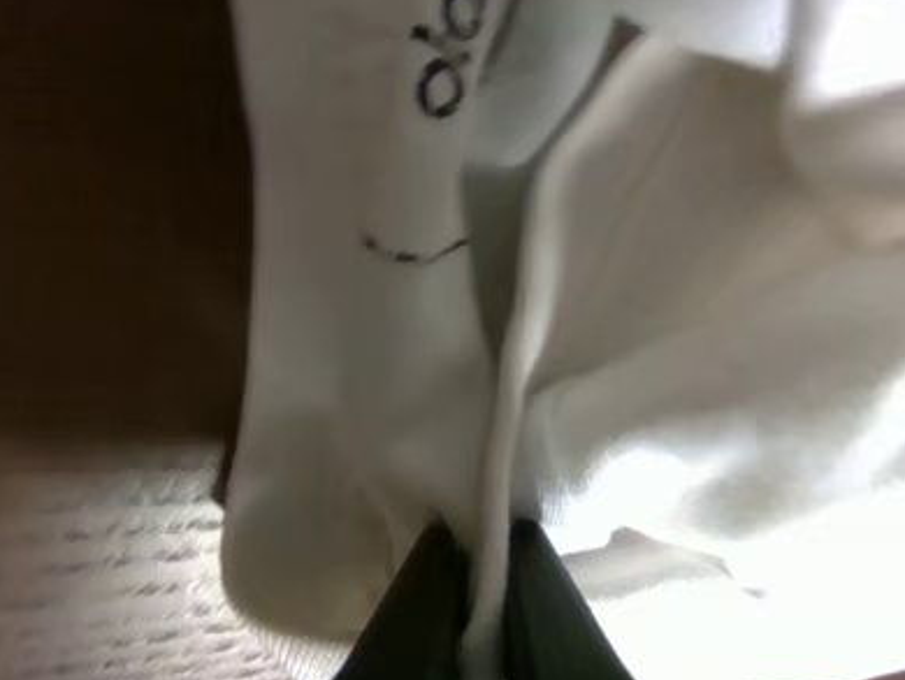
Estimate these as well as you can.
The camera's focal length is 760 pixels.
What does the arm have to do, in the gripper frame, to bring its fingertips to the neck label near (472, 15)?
0.1 inches to the right, 2.5 inches up, 0.6 inches forward
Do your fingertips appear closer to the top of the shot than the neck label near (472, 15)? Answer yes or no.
no
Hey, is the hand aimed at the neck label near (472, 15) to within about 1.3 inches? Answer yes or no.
no
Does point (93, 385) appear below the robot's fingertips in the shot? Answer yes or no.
no
